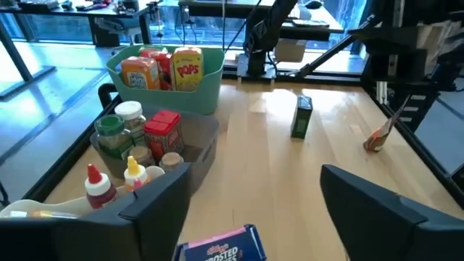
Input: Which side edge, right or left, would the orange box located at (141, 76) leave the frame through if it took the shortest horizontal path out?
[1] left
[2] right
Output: 1
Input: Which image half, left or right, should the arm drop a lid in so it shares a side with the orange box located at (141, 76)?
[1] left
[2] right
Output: 1
